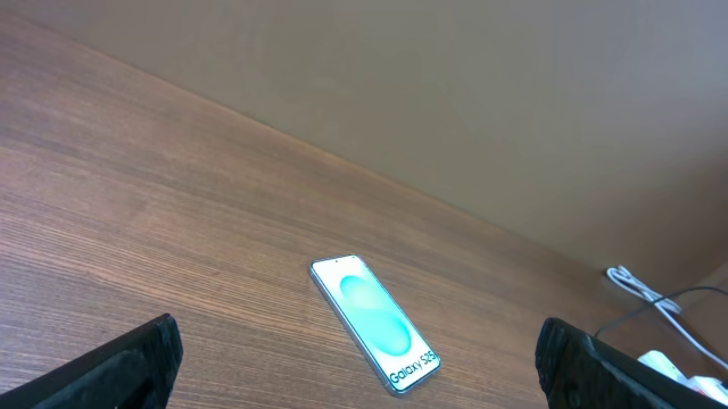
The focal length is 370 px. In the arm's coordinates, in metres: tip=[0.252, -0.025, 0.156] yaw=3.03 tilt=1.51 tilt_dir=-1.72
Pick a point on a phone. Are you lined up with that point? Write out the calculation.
Phone: at (403, 359)
Where the gripper would land, going straight down: below the image
Error right in the image ≈ 0.126 m
Error up in the image ≈ 0.147 m
Image right, in the arm's axes = (cos(yaw), sin(yaw)) = (cos(3.03), sin(3.03)) = (-0.994, 0.111)
Image up, in the arm's axes = (-sin(yaw), cos(yaw)) = (-0.111, -0.994)
Move = error right × image right + error up × image up = 0.126 × (-0.994, 0.111) + 0.147 × (-0.111, -0.994) = (-0.142, -0.132) m
New position = tip + move = (0.252, -0.025) + (-0.142, -0.132) = (0.110, -0.157) m
Distance to move = √((-0.142)² + (-0.132)²) = 0.194 m
Lined up (within 0.02 m)? 0.194 ≥ 0.02, so no
